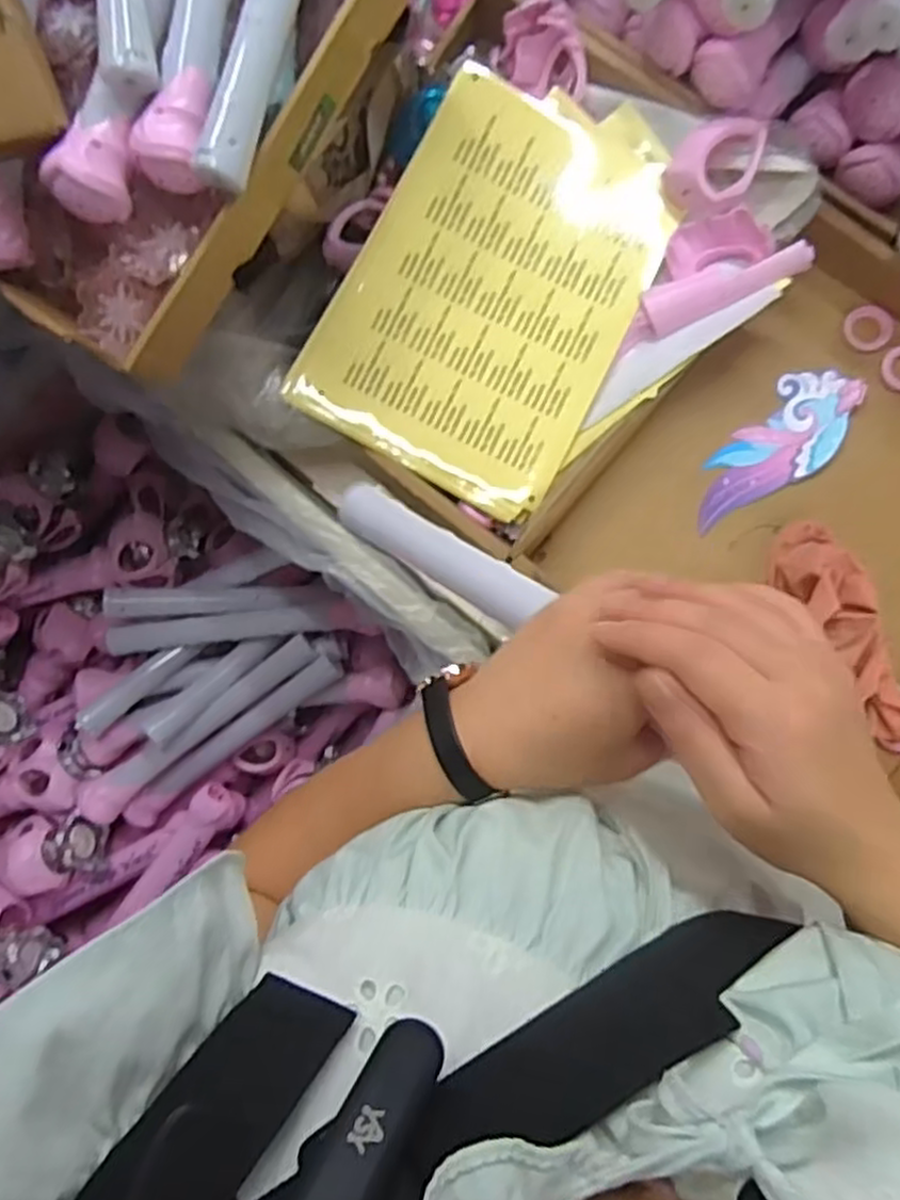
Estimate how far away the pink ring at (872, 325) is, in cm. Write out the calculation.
Endpoints: (842, 328), (895, 328)
Physical span ≈ 4.4 cm
Apparent span = 895 - 842 = 53 px
Focal length ≈ 780 px
Depth = focal length × physical span / apparent span = 780 × 4.4 / 53 = 64.8 cm
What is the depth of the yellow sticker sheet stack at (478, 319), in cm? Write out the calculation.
Endpoints: (625, 112), (423, 478)
Physical span ≈ 33.8 cm
Apparent span = √((625 - 423)² + (478 - 112)²) = 418 px
Depth = focal length × physical span / apparent span = 780 × 33.8 / 418 = 63.1 cm
